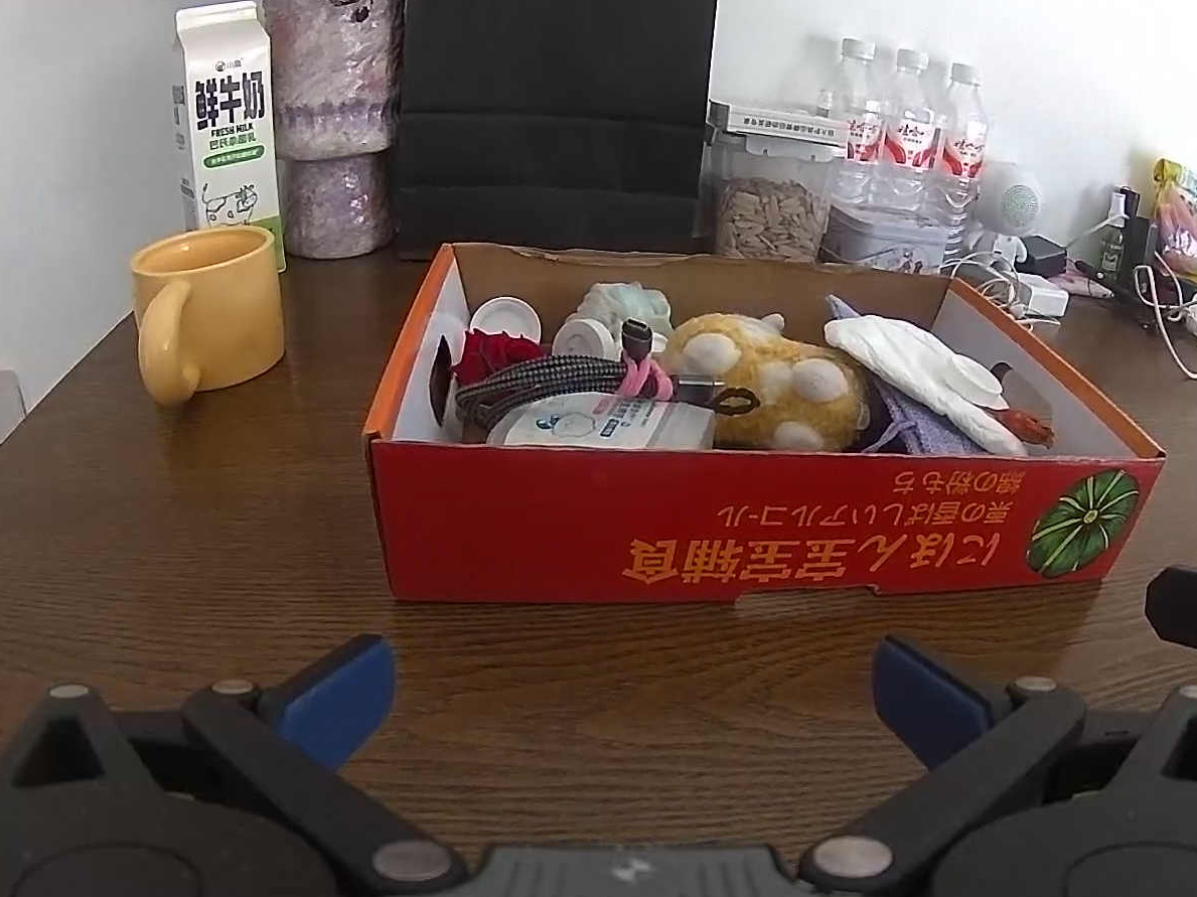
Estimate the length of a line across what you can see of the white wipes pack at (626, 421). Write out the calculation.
True size ≈ 8.8 cm
Endpoints: (501, 419), (713, 424)
Apparent size = √((713 - 501)² + (424 - 419)²) = 212 px
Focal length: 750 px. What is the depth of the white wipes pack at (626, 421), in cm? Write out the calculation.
Distance from the camera = focal length · true size / apparent size = 750 · 8.8 / 212 = 31.1 cm
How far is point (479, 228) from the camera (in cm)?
60.8
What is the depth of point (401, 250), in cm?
60.7
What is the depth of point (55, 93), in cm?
55.4
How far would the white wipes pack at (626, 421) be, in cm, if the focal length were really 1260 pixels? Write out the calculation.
Distance from the camera = focal length · true size / apparent size = 1260 · 8.8 / 212 = 52.3 cm
